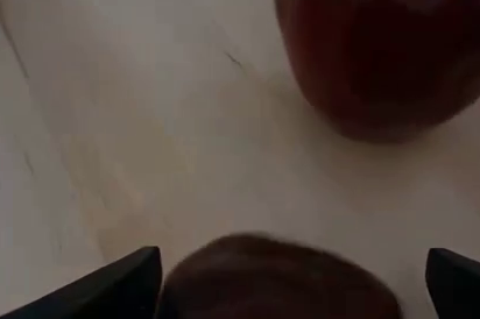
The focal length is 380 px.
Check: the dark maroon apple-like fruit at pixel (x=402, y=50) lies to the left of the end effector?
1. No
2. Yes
1
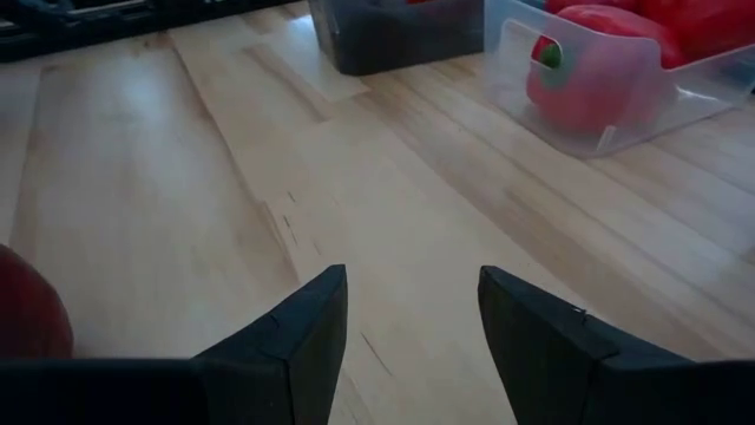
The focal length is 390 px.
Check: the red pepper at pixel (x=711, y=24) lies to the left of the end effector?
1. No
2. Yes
1
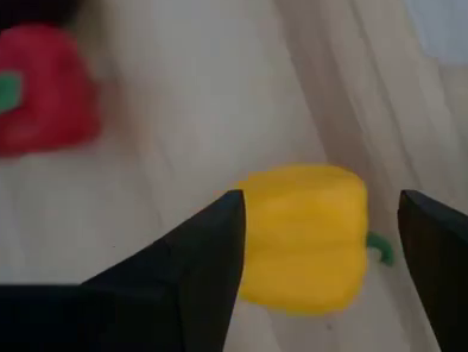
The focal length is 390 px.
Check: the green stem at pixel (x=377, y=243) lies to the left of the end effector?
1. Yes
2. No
2
